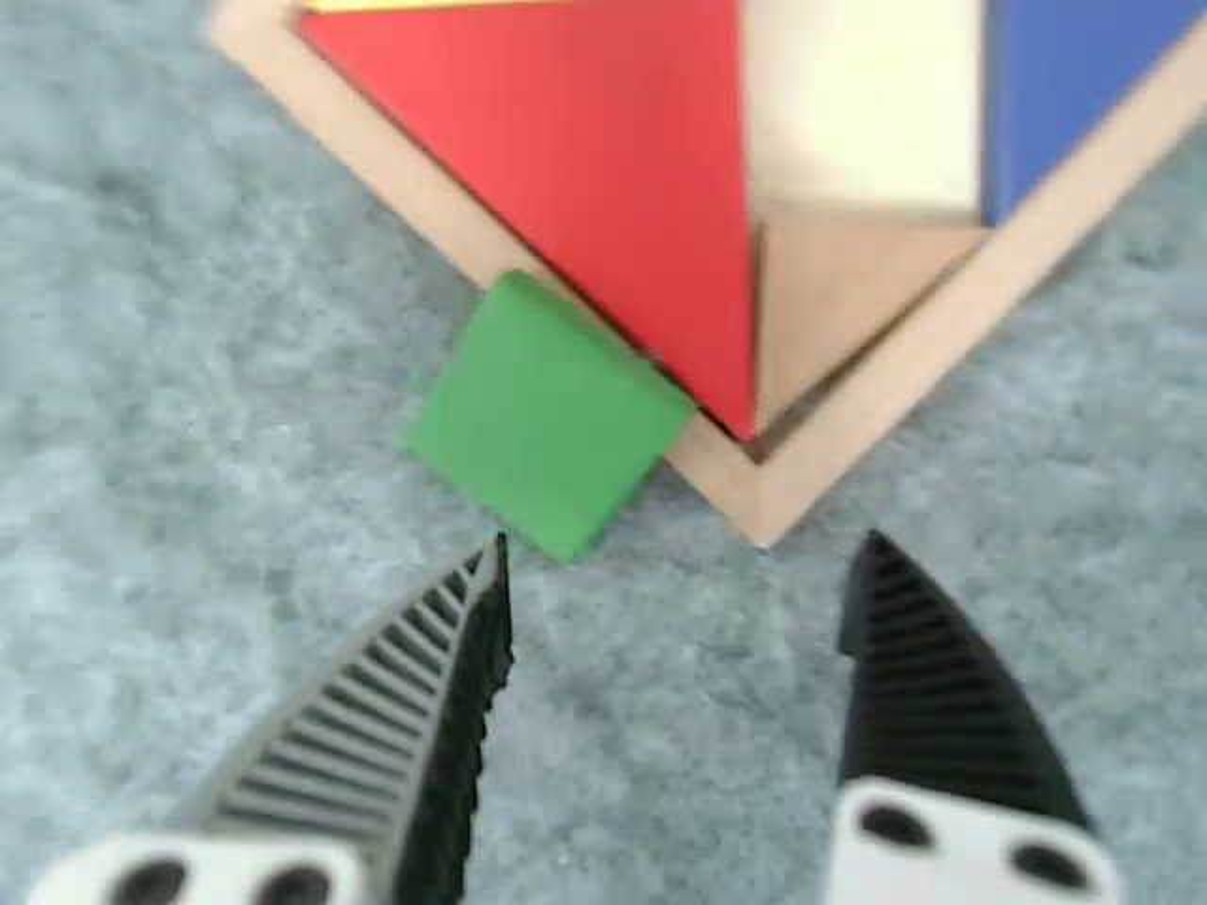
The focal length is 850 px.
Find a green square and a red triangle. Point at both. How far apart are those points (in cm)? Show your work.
Green square: pixel (549, 413), depth ≈ 12.9 cm
Red triangle: pixel (585, 151), depth ≈ 12.5 cm
Offset across the image ≈ 3.8 cm
Depth offset = 12.9 − 12.5 = 0.4 cm
Total distance = √(offset across the image² + depth offset²) = √(3.8² + 0.4²) = 3.8 cm
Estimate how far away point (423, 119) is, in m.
0.125
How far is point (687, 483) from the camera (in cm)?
13.8
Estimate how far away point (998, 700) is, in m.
0.093
